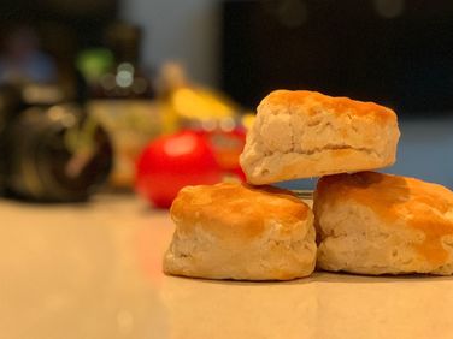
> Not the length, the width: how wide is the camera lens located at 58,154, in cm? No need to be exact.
Roughly 8 cm
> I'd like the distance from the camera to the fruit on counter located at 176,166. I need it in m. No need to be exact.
Roughly 0.98 m
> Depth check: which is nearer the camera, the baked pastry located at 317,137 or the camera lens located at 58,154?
The baked pastry
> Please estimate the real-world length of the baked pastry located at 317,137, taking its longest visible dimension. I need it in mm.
Roughly 71 mm
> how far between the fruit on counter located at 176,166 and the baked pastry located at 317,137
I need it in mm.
Roughly 366 mm
